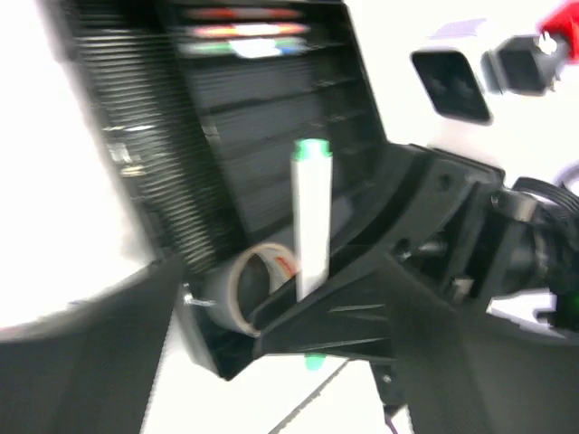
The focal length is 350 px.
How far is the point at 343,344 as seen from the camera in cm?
17.2

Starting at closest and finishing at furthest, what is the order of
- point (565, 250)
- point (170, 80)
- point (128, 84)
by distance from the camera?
point (565, 250) → point (128, 84) → point (170, 80)

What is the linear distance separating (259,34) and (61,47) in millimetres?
192

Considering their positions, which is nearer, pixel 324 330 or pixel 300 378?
pixel 324 330

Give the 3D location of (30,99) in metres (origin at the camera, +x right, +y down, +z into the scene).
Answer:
(-0.190, -0.087, 0.250)

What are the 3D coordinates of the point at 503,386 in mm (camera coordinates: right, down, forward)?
(36, 29, 60)

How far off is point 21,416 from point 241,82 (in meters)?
0.34

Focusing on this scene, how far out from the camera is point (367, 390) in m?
0.46

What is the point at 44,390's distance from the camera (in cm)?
7.1

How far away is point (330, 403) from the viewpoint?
41.6cm

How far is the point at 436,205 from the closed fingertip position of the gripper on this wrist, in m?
0.07

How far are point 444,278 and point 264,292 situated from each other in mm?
237

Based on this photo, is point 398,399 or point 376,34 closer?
point 398,399

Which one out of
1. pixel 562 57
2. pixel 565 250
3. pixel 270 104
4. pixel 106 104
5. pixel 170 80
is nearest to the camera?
pixel 562 57

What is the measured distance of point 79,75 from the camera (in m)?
0.26

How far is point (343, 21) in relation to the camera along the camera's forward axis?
17.12 inches

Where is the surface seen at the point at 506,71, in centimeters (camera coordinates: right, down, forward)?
(8.7, -6.1, 14.4)

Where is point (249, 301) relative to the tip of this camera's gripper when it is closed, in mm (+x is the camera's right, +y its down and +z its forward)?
(-38, 57, 204)

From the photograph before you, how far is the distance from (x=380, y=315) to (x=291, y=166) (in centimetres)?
25.9

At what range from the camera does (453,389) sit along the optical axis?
79 millimetres

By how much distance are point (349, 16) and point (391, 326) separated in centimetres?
41.7

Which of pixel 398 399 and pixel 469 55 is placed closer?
pixel 469 55

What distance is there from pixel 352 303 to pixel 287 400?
0.27 meters

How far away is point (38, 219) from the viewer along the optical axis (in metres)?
0.25

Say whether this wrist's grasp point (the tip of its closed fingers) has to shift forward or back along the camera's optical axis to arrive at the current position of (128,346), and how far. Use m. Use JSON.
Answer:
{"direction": "back", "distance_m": 0.044}

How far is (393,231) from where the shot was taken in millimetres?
161

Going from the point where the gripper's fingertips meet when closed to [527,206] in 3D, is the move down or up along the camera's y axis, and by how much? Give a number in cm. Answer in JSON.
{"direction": "up", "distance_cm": 3.0}
